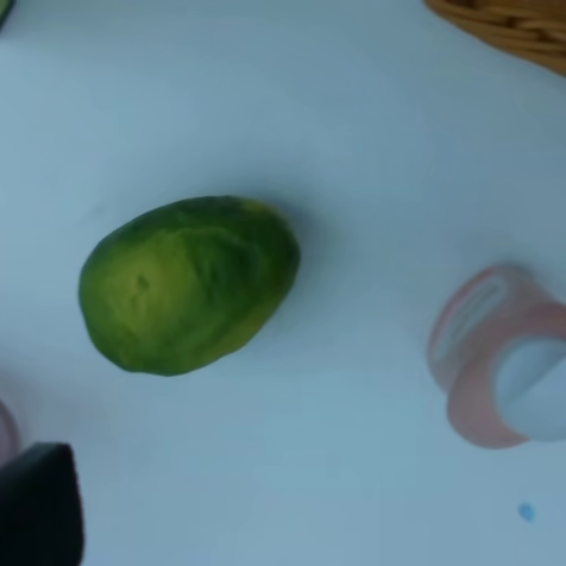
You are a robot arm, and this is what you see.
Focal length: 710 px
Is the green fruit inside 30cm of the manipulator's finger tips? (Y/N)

Y.

